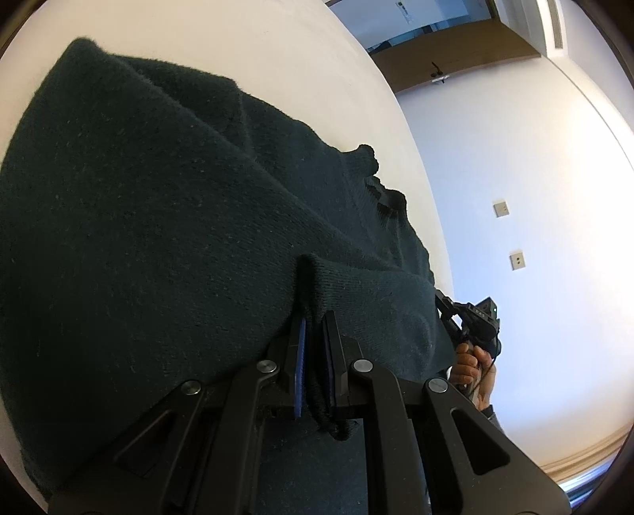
Which lies at the greater depth: pixel (277, 136) or pixel (506, 338)? Reply in plain English. Ranking pixel (277, 136) and pixel (506, 338) by depth, the farther comes out as pixel (506, 338).
Work out how far pixel (258, 323) is from the camera's viewpoint. Measure in centimeters. Reply in plain English. Relative to the camera, pixel (258, 323) sits at a depth of 11.0 centimeters.
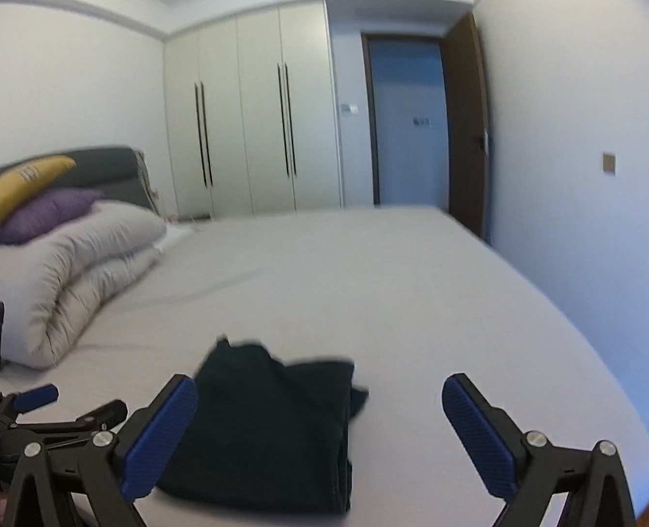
Which lies at the greater depth: pixel (142, 488) or pixel (394, 189)? Reply in plain English. Ranking pixel (142, 488) and pixel (394, 189) by depth, the farther comes out as pixel (394, 189).
Work out how far pixel (430, 68) is from the camera's viewpoint. Measure in centimeters. Reply in plain English. Relative to the camera, pixel (430, 68) sits at a depth of 268.8 centimeters.
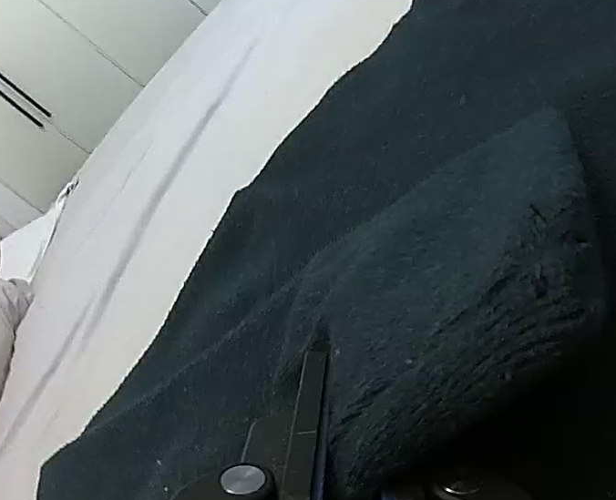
Which lies at the greater depth: pixel (109, 208) or pixel (467, 494)? Reply in plain English. Ranking pixel (109, 208) and pixel (467, 494) by depth, the farther comes out as pixel (109, 208).
Work out how far pixel (198, 21) is from the camera's viewpoint. Measure in centimeters. Reply in plain English. Relative to the camera, pixel (198, 21) sits at a depth of 209.3 centimeters.
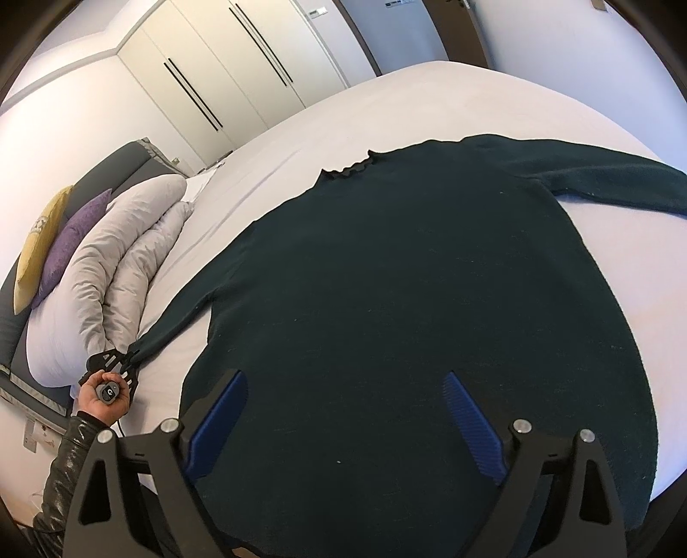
Which lies at the greater depth: pixel (155, 366) or pixel (184, 219)? Reply in plain English. Ranking pixel (155, 366) and pixel (184, 219) by depth, the farther comes out as pixel (184, 219).
Work out how far pixel (314, 83) is from the camera's viewpoint. Measure in centimeters. Reply in plain English. Relative to the camera, pixel (314, 83) sits at a depth of 167.0 centimeters.
